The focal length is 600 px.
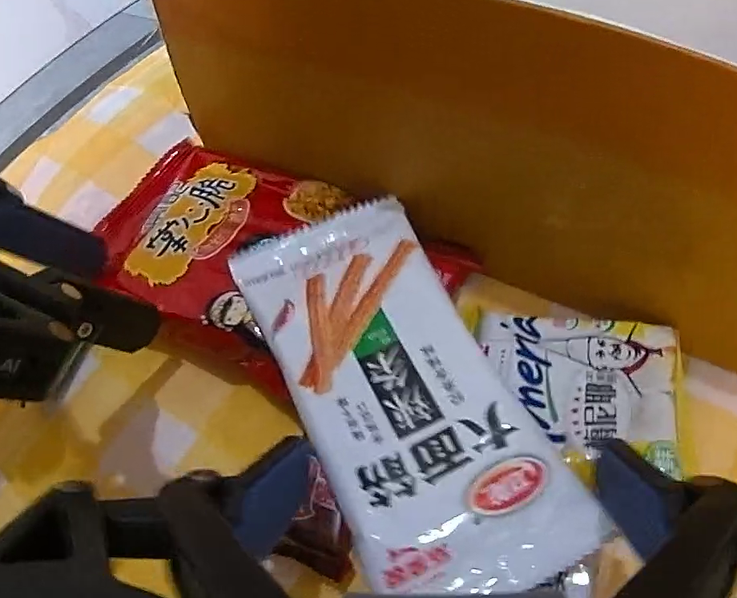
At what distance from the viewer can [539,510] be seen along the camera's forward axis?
13.7 centimetres

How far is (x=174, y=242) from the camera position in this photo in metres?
0.217

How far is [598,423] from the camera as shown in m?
0.160

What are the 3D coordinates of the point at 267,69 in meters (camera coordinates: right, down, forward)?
(-0.036, -0.078, 0.194)

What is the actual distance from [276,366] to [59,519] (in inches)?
4.44

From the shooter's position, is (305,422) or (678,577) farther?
(305,422)

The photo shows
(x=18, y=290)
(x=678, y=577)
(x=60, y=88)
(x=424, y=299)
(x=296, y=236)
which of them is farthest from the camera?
(x=60, y=88)

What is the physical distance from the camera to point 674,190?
0.146 meters

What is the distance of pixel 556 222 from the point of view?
0.593 feet

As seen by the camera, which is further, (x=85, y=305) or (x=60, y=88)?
(x=60, y=88)

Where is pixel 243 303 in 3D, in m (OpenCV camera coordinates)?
(-0.042, 0.002, 0.199)

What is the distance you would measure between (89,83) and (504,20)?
1195mm

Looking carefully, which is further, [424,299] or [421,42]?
[424,299]

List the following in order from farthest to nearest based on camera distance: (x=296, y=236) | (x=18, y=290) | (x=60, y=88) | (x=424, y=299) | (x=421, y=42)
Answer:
(x=60, y=88), (x=296, y=236), (x=424, y=299), (x=421, y=42), (x=18, y=290)

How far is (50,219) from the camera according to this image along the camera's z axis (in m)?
0.193

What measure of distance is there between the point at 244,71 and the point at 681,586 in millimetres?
200

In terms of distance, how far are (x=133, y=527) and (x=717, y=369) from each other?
194 mm

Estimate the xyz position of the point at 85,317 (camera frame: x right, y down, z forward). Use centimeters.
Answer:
(-8.2, 0.5, 15.9)

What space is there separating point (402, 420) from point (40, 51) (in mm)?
1397

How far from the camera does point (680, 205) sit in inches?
5.84

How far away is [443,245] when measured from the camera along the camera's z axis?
0.715ft

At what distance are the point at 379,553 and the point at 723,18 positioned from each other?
0.323 metres

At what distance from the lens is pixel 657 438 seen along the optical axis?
153 mm
